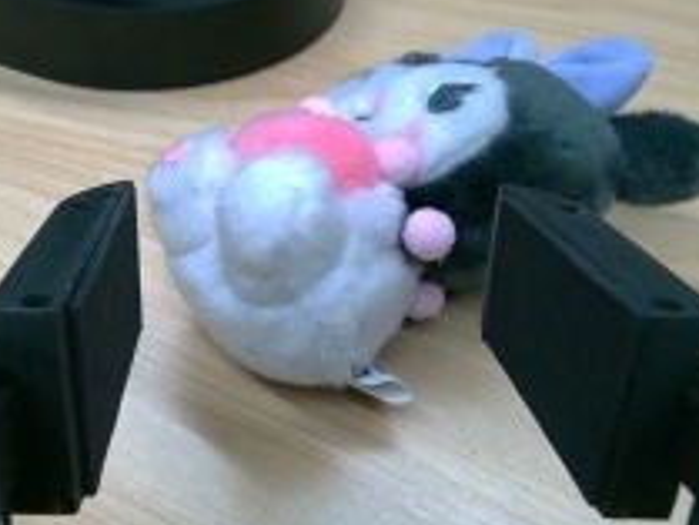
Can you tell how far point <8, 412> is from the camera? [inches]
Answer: That's 2.6 in.
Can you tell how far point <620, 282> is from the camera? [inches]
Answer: That's 3.1 in.
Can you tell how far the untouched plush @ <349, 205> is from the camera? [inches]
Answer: That's 5.6 in.
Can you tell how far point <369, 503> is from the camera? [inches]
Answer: That's 5.8 in.
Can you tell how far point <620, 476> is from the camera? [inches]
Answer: That's 3.2 in.
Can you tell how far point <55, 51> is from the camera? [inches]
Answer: That's 8.7 in.
